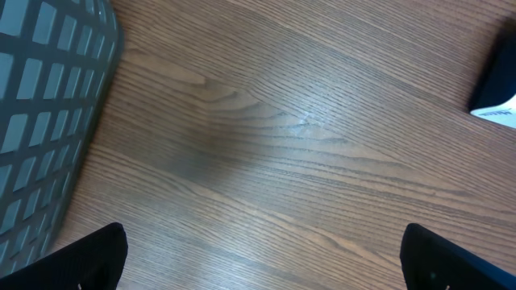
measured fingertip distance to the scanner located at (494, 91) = 34.6 centimetres
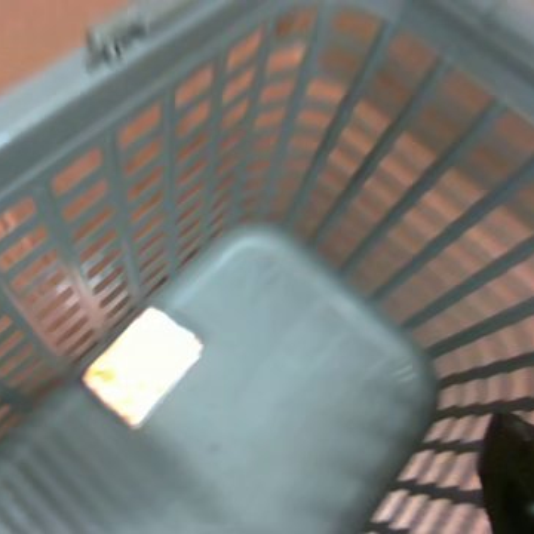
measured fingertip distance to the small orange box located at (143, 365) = 29.5 centimetres
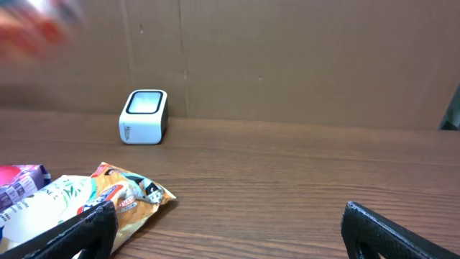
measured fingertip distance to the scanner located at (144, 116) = 43.9 centimetres
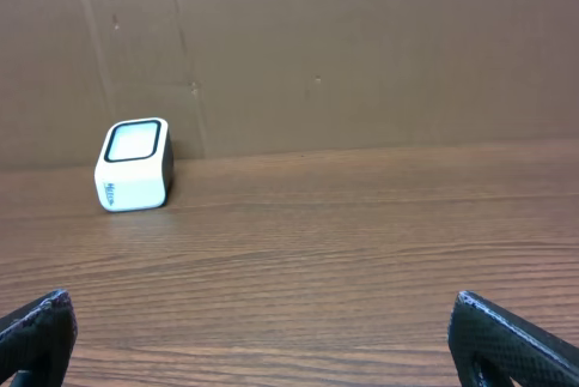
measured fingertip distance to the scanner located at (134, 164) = 44.1 centimetres
